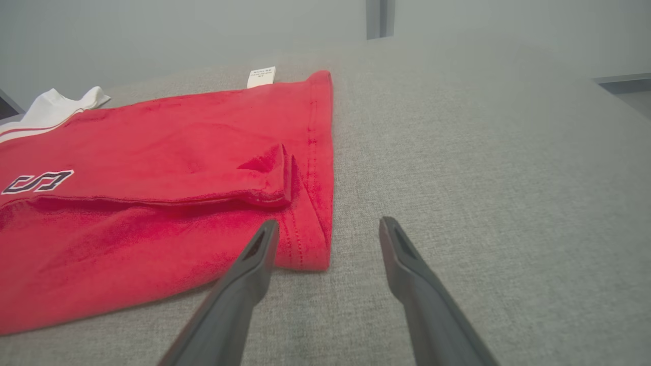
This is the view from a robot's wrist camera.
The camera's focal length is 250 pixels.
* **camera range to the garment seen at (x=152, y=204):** 5.4 inches
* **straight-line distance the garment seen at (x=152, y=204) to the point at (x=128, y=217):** 0.8 inches
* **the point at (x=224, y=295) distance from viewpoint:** 2.7 inches
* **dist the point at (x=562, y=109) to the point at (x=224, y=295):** 10.4 inches
